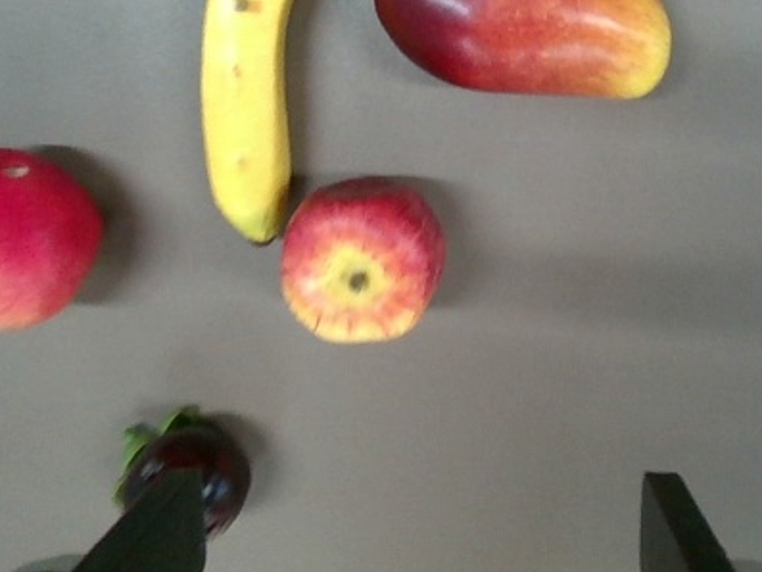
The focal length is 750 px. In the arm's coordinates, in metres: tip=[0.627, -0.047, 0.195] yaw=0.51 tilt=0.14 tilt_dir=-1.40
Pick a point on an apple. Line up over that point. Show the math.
Apple: pixel (359, 262)
Going straight down, the gripper lands at: (467, 266)
Gap right in the picture ≈ -0.039 m
Gap up in the picture ≈ 0.021 m
Picture right, in the arm's axes = (cos(yaw), sin(yaw)) = (cos(0.51), sin(0.51)) = (0.873, 0.488)
Picture up, in the arm's axes = (-sin(yaw), cos(yaw)) = (-0.488, 0.873)
Move = gap right × picture right + gap up × picture up = -0.039 × (0.873, 0.488) + 0.021 × (-0.488, 0.873) = (-0.044, -0.001) m
Goal = tip + move = (0.627, -0.047) + (-0.044, -0.001) = (0.583, -0.048) m
Length of the move = √((-0.044)² + (-0.001)²) = 0.044 m
Lined up before the move (within 0.02 m)? 0.044 ≥ 0.02, so no
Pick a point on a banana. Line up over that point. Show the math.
Banana: pixel (261, 10)
Going straight down, the gripper lands at: (467, 266)
Gap right in the picture ≈ -0.079 m
Gap up in the picture ≈ 0.120 m
Picture right, in the arm's axes = (cos(yaw), sin(yaw)) = (cos(0.51), sin(0.51)) = (0.873, 0.488)
Picture up, in the arm's axes = (-sin(yaw), cos(yaw)) = (-0.488, 0.873)
Move = gap right × picture right + gap up × picture up = -0.079 × (0.873, 0.488) + 0.120 × (-0.488, 0.873) = (-0.128, 0.066) m
Goal = tip + move = (0.627, -0.047) + (-0.128, 0.066) = (0.499, 0.019) m
Length of the move = √((-0.128)² + 0.066²) = 0.144 m
Lined up before the move (within 0.02 m)? 0.144 ≥ 0.02, so no
